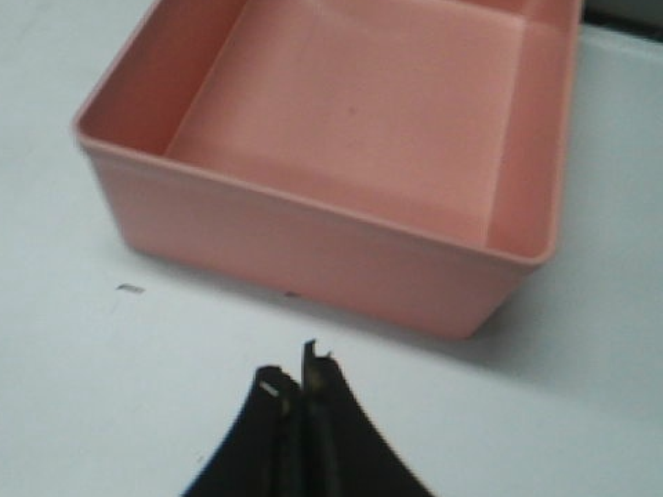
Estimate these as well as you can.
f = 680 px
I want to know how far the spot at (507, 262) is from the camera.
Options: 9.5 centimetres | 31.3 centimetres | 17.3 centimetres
31.3 centimetres
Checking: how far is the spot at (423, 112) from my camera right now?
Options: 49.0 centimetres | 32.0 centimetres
49.0 centimetres
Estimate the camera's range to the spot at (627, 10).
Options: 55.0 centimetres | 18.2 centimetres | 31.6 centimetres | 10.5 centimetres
55.0 centimetres
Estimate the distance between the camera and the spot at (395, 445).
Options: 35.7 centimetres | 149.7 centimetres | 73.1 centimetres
35.7 centimetres
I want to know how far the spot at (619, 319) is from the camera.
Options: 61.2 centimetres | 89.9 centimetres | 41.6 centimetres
41.6 centimetres
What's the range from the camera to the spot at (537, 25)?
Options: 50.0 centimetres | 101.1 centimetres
50.0 centimetres
